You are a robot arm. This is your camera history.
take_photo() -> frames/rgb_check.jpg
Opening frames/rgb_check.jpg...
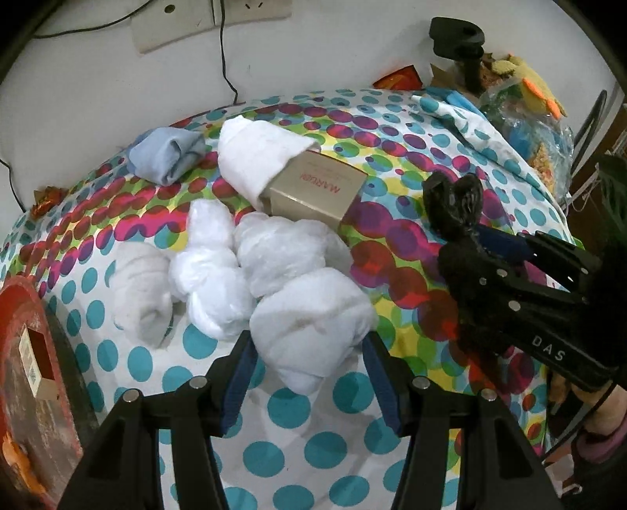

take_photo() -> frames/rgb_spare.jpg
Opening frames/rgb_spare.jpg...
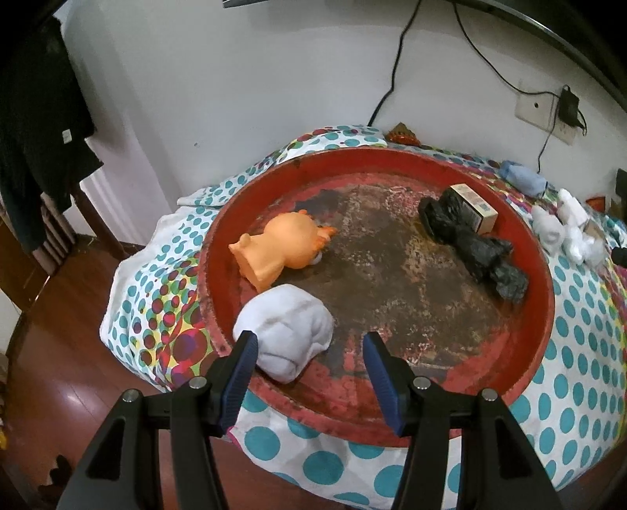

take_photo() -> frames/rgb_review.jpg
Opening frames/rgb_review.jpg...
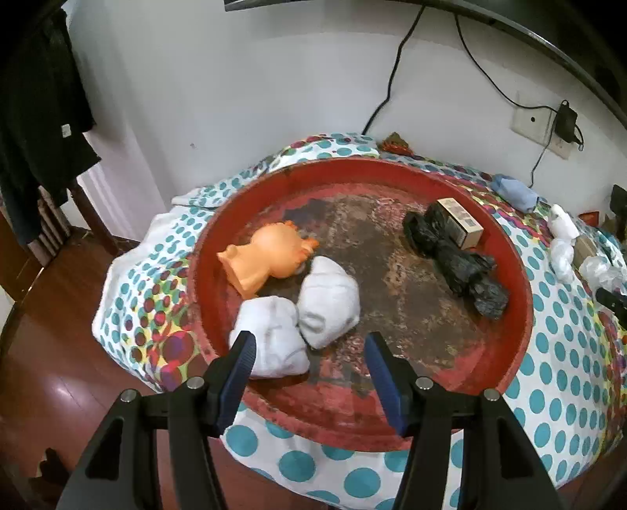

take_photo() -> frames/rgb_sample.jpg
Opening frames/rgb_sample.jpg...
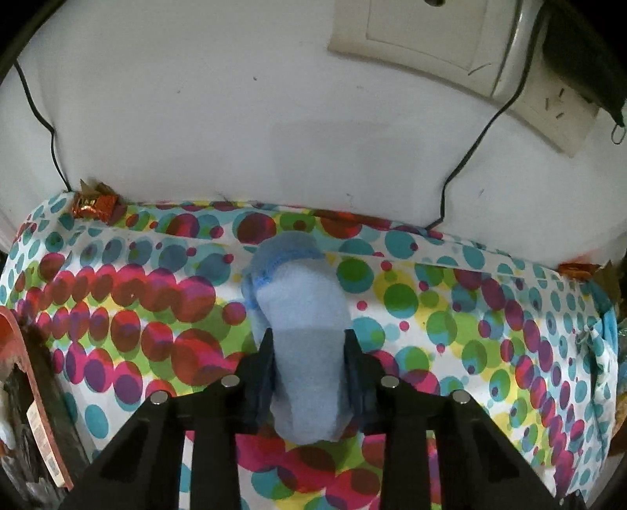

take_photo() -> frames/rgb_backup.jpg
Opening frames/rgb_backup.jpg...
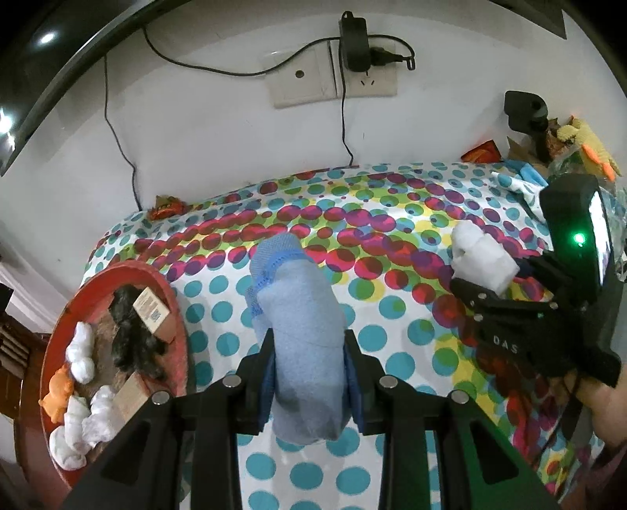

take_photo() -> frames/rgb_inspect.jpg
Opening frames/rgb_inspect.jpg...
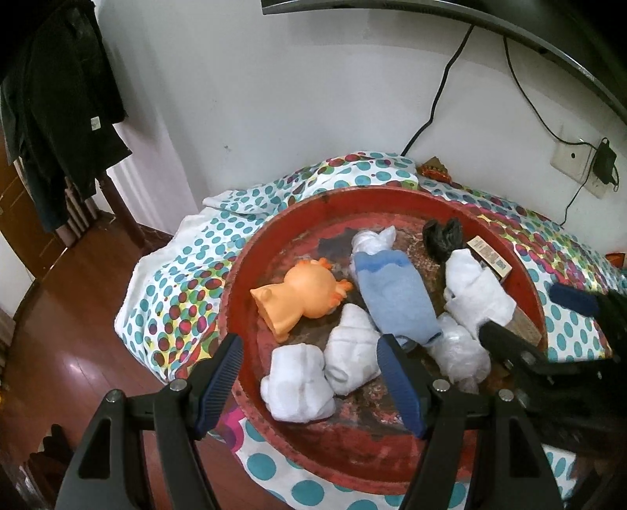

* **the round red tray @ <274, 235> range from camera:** 26.8 cm
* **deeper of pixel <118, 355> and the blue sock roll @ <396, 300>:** Pixel <118, 355>
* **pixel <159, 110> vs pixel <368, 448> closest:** Pixel <368, 448>
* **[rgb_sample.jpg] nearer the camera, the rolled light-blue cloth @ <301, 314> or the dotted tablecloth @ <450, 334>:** The rolled light-blue cloth
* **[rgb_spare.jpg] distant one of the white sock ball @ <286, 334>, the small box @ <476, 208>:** The small box
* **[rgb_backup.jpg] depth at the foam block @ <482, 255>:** 16.6 cm
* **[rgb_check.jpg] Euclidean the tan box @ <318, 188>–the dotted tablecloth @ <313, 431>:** 13.7 cm
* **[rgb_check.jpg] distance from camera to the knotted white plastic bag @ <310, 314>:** 9.9 cm
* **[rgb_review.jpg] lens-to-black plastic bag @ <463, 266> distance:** 18.4 cm
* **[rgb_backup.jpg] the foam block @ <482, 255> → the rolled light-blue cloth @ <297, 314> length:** 16.8 cm
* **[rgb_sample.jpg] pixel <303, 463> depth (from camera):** 9.7 cm
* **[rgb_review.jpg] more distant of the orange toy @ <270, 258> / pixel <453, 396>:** The orange toy @ <270, 258>
